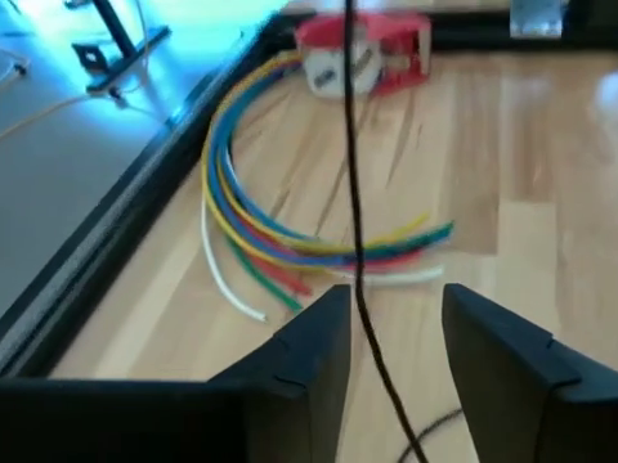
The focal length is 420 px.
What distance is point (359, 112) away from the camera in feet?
1.34

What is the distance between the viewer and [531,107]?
36.2cm

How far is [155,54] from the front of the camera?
2642mm

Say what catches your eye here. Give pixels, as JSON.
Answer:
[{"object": "cords", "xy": [357, 219]}]

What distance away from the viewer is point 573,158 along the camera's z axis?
31.1cm

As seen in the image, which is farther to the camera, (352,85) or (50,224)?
(50,224)

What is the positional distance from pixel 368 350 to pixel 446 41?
36.0 centimetres

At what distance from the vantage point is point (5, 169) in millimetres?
2061

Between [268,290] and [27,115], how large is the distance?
2.65 metres

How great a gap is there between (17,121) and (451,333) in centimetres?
282.5

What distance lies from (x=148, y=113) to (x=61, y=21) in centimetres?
174.2

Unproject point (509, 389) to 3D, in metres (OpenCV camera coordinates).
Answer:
(0.033, 0.026, 0.064)

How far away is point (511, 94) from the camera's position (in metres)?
0.38

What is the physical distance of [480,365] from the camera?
0.247ft

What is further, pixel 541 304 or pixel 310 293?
pixel 310 293

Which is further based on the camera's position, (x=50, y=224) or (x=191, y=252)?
(x=50, y=224)

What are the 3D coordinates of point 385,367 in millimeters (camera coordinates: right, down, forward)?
(45, 78, 236)

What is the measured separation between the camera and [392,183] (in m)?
0.34
